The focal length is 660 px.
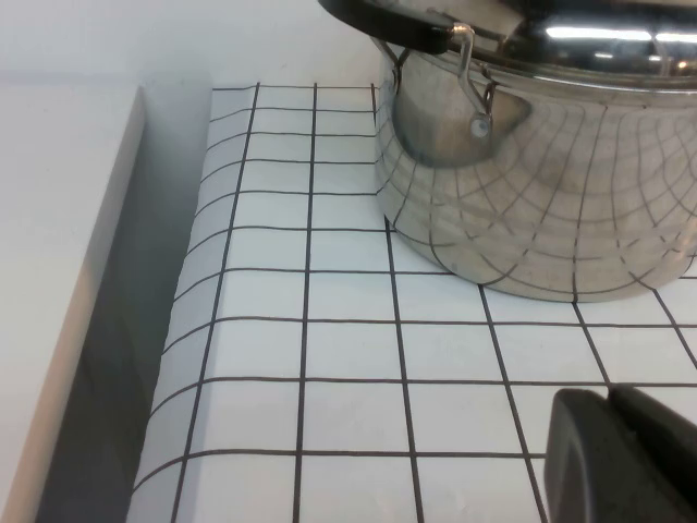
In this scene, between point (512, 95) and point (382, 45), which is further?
point (382, 45)

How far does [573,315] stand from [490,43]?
0.154m

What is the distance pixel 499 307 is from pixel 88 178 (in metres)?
0.294

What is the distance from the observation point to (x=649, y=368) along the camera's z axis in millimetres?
328

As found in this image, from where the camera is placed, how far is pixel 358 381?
0.317m

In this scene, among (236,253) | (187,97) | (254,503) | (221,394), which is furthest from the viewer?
(187,97)

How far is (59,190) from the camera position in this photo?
1.471 feet

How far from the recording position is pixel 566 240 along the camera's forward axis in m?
0.335

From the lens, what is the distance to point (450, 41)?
10.27 inches

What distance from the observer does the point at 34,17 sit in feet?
1.759

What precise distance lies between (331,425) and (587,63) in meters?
0.191

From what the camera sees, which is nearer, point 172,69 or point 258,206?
point 258,206

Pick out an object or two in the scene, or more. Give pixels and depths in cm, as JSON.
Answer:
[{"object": "pot", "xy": [543, 206], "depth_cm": 32.4}]

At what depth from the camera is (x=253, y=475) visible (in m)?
0.277

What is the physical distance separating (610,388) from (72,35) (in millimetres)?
488

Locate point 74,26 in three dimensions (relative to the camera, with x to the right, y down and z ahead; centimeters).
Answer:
(-22.0, -19.9, 54.2)

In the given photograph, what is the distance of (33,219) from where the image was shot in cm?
42.2

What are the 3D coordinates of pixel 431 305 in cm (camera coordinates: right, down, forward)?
(4.8, 1.9, 36.0)
